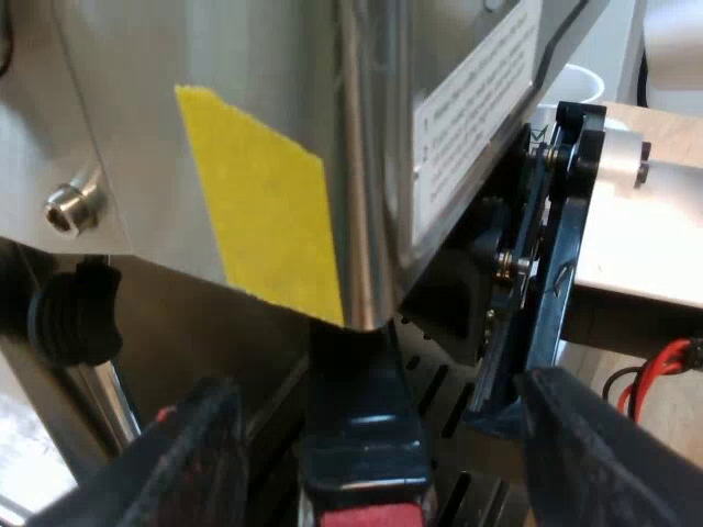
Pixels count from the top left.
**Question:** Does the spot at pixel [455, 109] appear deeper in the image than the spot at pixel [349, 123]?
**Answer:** yes

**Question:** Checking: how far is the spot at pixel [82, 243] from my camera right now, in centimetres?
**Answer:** approx. 14 centimeters

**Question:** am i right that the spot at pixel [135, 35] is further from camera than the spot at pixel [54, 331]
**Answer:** no

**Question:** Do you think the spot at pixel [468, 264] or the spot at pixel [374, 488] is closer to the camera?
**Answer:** the spot at pixel [374, 488]

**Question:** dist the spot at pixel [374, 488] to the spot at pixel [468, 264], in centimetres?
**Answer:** approx. 9 centimeters

